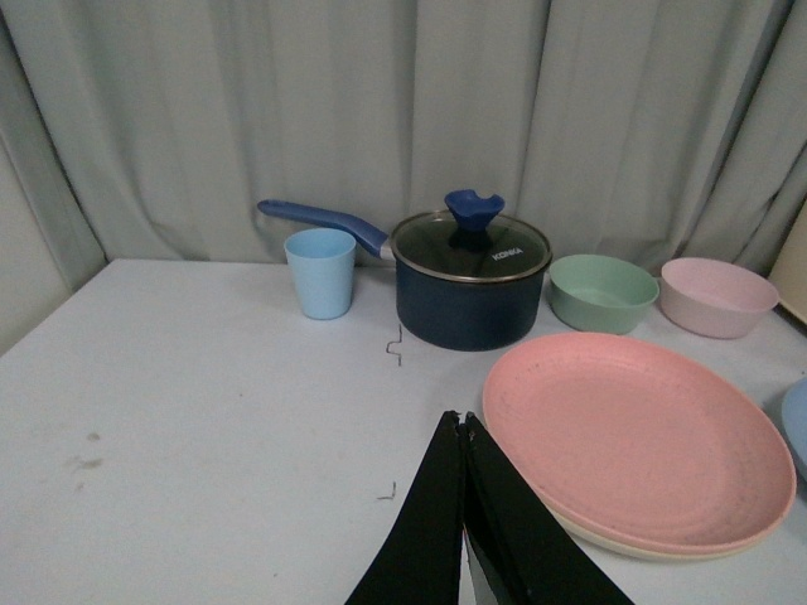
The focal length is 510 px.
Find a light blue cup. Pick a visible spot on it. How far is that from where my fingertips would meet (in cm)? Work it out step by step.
Where the fingertips would meet: at (447, 416), depth: about 10.2 cm
Light blue cup: at (329, 277), depth: about 52.9 cm
Ahead = object depth - fingertip depth = 52.9 - 10.2 = 42.7 cm
Right of the fingertips: about -8.6 cm
Down from the fingertips: about -5.5 cm
Total distance = sqrt(ahead^2 + right^2 + down^2) = sqrt(42.7^2 + (-8.6)^2 + (-5.5)^2) = 43.9 cm
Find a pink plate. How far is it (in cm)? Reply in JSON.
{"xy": [657, 463], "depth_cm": 38.8}
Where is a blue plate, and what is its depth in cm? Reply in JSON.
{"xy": [795, 406], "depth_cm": 42.7}
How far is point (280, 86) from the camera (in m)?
0.514
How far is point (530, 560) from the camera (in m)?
0.063
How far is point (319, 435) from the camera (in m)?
0.422
